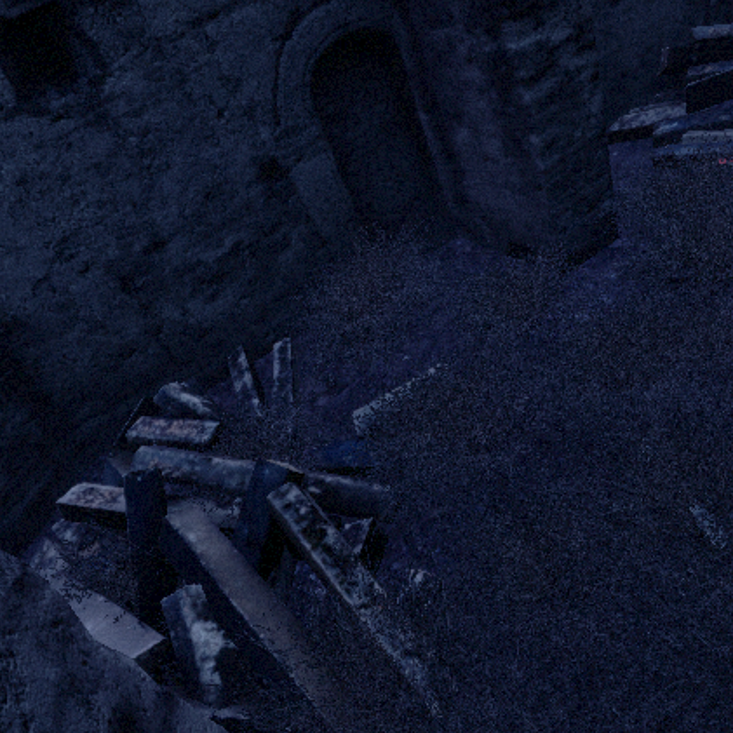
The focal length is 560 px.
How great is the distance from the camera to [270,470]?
2.87m

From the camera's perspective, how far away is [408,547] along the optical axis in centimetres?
285

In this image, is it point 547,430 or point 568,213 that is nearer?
point 547,430

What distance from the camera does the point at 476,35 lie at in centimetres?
353

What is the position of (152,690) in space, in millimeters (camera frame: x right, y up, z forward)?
(-574, -880, 1563)

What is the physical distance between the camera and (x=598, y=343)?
2884 millimetres

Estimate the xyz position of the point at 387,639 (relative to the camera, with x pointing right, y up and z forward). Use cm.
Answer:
(9, -105, 213)

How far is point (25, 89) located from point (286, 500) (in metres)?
3.10

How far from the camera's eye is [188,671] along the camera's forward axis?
2.46 metres

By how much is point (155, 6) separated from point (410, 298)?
2581 millimetres

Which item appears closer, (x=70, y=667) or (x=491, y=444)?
(x=70, y=667)

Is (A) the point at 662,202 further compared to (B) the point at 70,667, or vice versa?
(A) the point at 662,202

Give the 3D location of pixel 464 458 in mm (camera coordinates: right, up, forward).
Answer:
(541, -499, 2988)

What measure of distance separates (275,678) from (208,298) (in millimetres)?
3100

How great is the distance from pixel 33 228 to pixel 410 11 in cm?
304

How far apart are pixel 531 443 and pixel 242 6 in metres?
3.52

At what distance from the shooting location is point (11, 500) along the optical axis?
4.11 metres

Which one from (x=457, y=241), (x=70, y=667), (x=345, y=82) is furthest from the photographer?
(x=457, y=241)

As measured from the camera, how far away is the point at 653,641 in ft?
6.24

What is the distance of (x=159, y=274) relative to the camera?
4.39 metres

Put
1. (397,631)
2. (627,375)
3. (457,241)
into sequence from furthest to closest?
(457,241) > (627,375) > (397,631)

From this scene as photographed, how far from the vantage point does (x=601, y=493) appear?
7.56 ft

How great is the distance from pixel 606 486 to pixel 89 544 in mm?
2841
